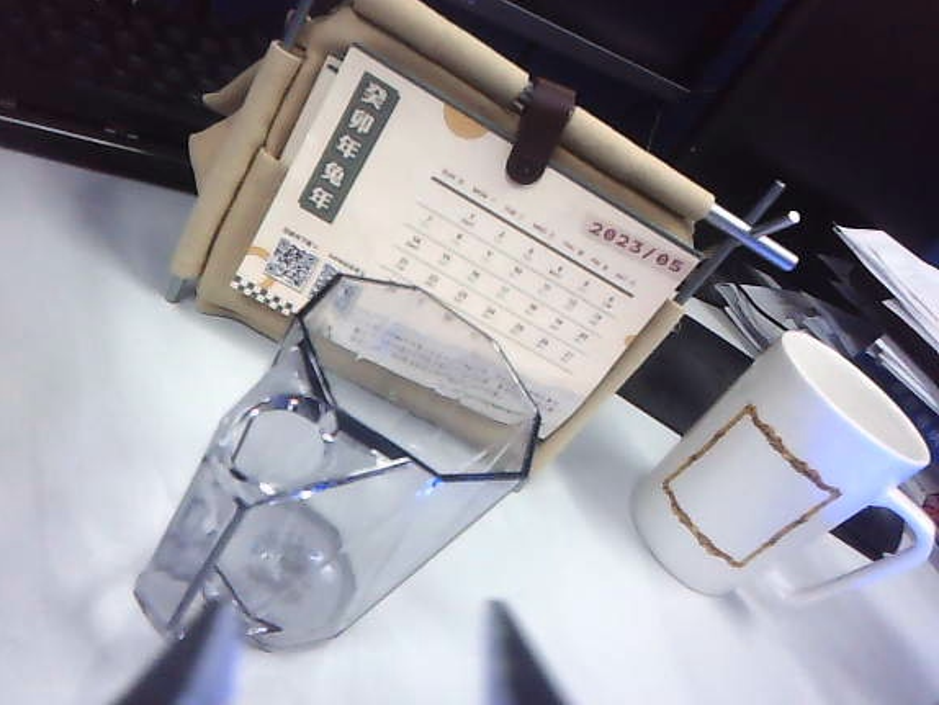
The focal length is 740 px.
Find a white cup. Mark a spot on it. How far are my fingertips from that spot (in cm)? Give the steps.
Where the fingertips would meet: at (356, 612), depth ~ 9.5 cm
White cup: at (761, 478), depth ~ 34.8 cm
Forward = object depth - fingertip depth = 34.8 - 9.5 = 25.3 cm
Right of the fingertips ~ 16.4 cm
Down from the fingertips ~ 3.9 cm
Total distance = sqrt(forward**2 + right**2 + down**2) = sqrt(25.3**2 + 16.4**2 + 3.9**2) = 30.4 cm
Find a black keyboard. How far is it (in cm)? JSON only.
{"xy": [38, 66], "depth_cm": 36.2}
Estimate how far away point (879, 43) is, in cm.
64.1
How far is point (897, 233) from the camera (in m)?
0.77
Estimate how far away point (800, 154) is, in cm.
71.1
